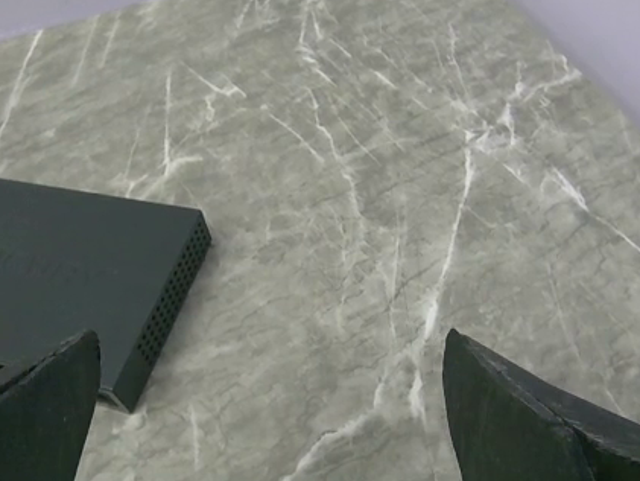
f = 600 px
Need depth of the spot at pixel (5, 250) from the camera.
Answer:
28.7 centimetres
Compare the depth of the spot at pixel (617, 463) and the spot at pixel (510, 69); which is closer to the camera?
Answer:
The spot at pixel (617, 463)
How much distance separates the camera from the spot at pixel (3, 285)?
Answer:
27.3 centimetres
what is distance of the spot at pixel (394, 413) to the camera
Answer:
24.7 centimetres
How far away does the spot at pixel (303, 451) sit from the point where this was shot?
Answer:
23.9 centimetres
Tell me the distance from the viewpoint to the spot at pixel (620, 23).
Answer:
37.3 centimetres
